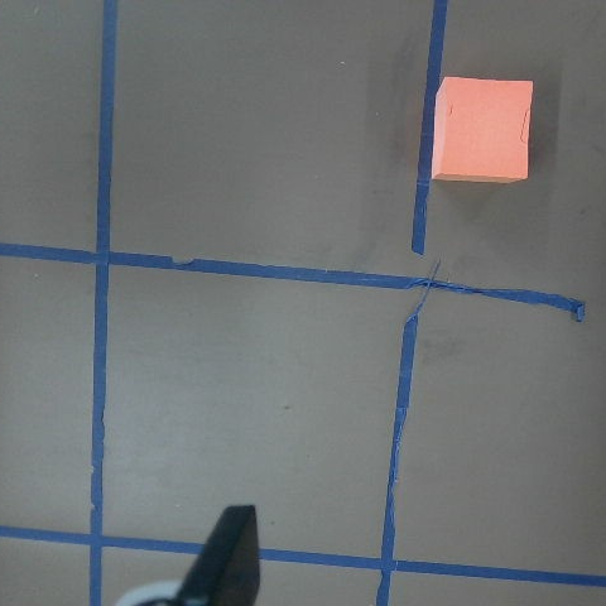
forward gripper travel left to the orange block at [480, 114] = 0.241m
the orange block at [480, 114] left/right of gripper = right
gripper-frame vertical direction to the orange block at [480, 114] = up
